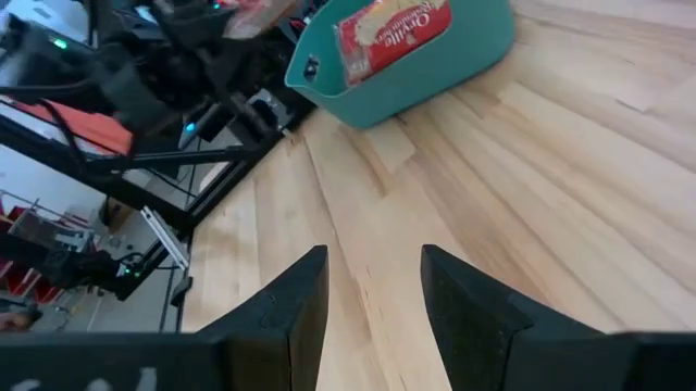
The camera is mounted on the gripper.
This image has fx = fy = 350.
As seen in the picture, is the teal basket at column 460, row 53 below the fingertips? no
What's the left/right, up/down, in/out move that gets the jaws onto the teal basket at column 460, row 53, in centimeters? right by 10.8 centimetres, up by 6.8 centimetres, forward by 29.8 centimetres
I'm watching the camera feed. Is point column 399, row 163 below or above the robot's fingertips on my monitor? above
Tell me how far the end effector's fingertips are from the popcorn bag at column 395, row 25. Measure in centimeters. 34.5 centimetres
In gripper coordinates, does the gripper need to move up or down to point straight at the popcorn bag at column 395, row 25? up
